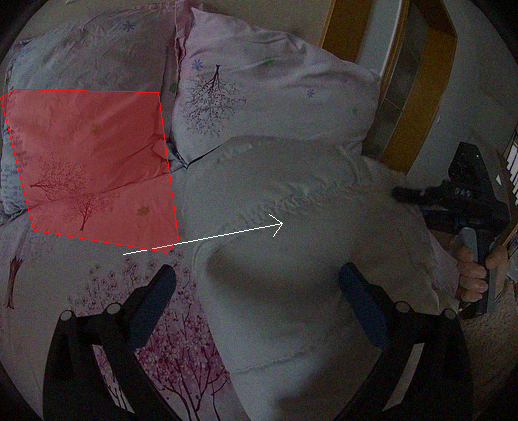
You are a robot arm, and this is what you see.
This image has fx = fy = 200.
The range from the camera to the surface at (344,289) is 3.9 inches.
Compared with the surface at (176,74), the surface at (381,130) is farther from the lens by 36.3 inches.
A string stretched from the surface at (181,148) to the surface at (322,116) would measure 11.7 inches.
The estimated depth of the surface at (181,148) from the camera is 13.9 inches.
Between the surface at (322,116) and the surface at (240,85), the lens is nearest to the surface at (240,85).
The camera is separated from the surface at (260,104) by 13.1 inches.
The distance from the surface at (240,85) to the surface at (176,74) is 5.3 inches.
